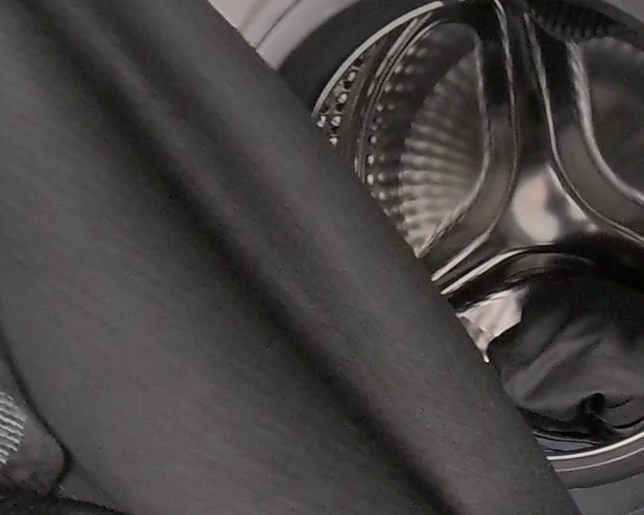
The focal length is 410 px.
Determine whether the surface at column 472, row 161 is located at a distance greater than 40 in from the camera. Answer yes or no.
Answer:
no
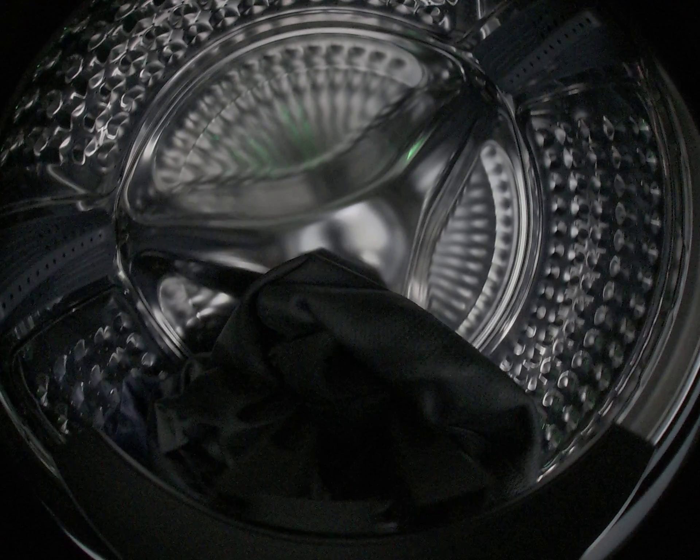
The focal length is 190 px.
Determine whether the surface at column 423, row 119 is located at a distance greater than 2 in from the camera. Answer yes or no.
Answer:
yes
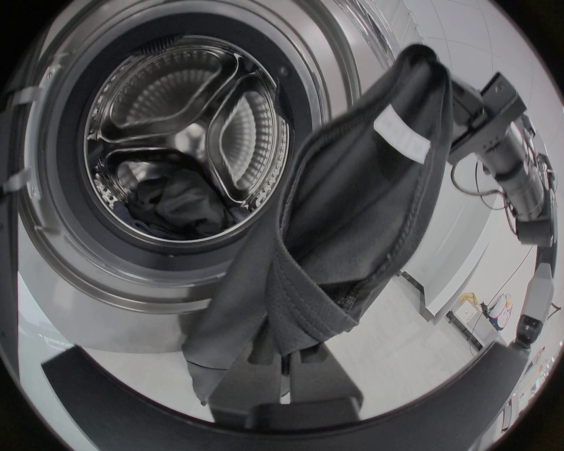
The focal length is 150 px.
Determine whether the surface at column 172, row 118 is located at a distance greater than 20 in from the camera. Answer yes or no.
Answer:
no
